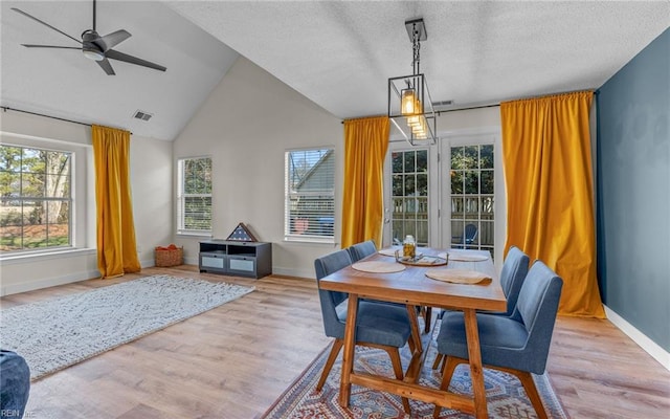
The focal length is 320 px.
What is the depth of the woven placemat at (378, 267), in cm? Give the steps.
Edges: (351, 267), (405, 267)
Physical size ≈ 37.2 cm
Size in pixels = 405 − 351 = 54 px
Distance = focal length × physical size / size in pixels = 320 × 37.2 / 54 = 220.4 cm
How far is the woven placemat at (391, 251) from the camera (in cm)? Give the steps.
Edges: (377, 252), (402, 251)
Physical size ≈ 21.7 cm
Size in pixels = √((402 − 377)² + (252 − 251)²) = 25 px
Distance = focal length × physical size / size in pixels = 320 × 21.7 / 25 = 277.8 cm
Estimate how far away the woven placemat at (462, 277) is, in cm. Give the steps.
Edges: (425, 274), (491, 278)
Physical size ≈ 40.2 cm
Size in pixels = √((491 − 425)² + (278 − 274)²) = 66 px
Distance = focal length × physical size / size in pixels = 320 × 40.2 / 66 = 194.9 cm
